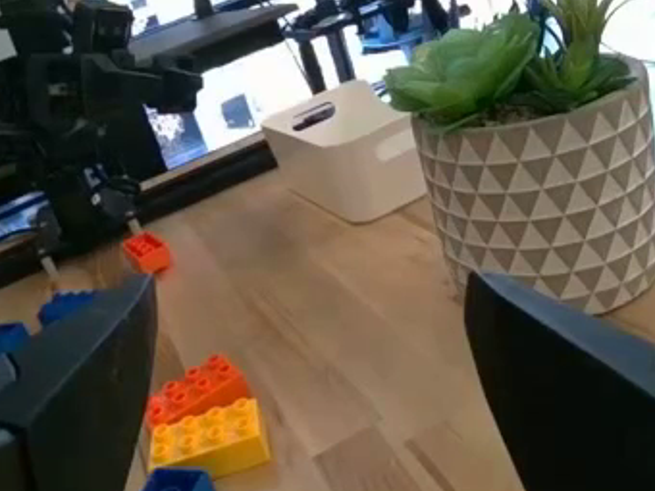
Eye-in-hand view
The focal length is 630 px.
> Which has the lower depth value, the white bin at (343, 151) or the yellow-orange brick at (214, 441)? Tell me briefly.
the yellow-orange brick
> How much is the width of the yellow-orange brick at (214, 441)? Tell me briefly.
0.034 meters, roughly.
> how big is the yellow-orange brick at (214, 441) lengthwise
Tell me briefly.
About 0.065 meters.
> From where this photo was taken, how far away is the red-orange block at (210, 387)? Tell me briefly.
Depth: 0.384 meters.
